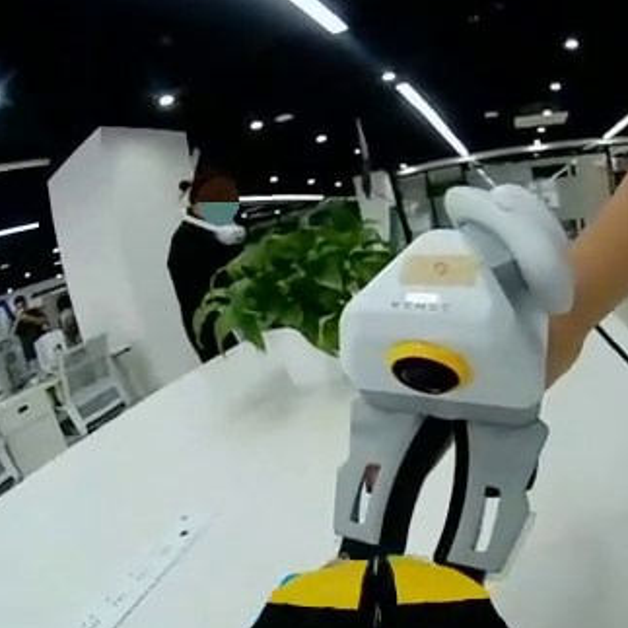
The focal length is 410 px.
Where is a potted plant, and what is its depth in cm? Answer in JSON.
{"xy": [298, 286], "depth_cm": 67.6}
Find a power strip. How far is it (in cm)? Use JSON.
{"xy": [123, 595], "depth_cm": 30.5}
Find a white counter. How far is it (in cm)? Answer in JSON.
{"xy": [37, 529], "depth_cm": 43.2}
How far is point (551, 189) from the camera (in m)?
5.087
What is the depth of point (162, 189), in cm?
292.0
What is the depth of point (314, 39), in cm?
256.2
